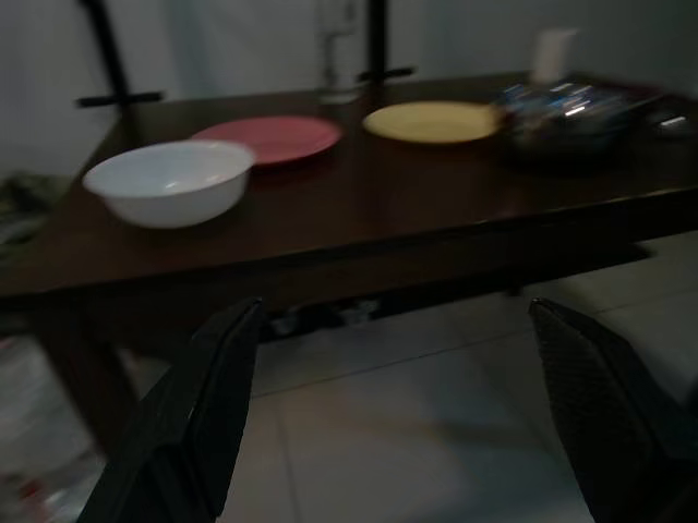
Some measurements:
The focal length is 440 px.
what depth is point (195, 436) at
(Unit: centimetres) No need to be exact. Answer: Estimated at 7cm.
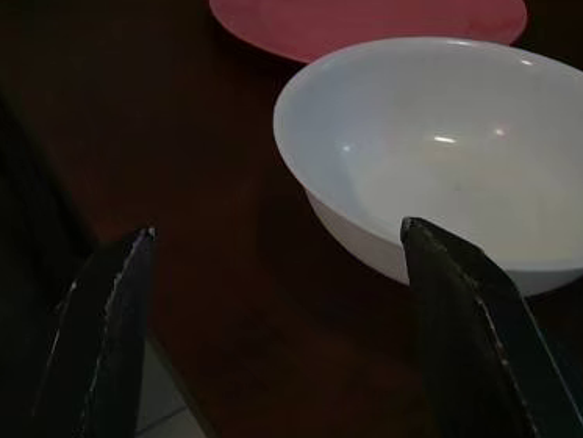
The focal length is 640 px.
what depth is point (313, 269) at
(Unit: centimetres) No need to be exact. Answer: Estimated at 27cm.
